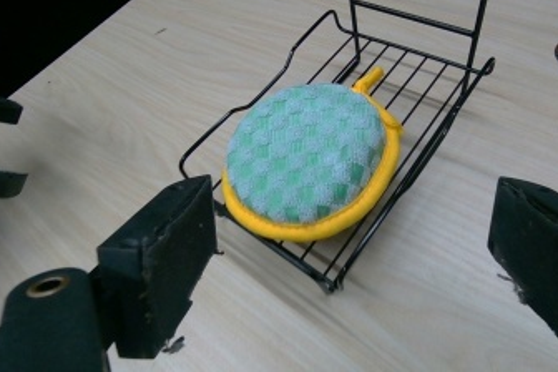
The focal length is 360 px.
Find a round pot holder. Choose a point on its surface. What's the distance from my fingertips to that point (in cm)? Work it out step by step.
Where the fingertips would meet: pixel (348, 193), depth ≈ 11.2 cm
Round pot holder: pixel (314, 146), depth ≈ 22.2 cm
Ahead = object depth − fingertip depth = 22.2 − 11.2 = 11.0 cm
Right of the fingertips ≈ -1.2 cm
Down from the fingertips ≈ -2.2 cm
Straight-line distance = √(ahead² + right² + down²) = √(11.0² + (-1.2)² + (-2.2)²) = 11.3 cm
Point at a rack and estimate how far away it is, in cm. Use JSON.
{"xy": [427, 85], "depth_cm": 31.6}
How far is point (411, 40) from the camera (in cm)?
35.0
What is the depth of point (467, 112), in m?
0.29
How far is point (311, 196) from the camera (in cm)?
20.7
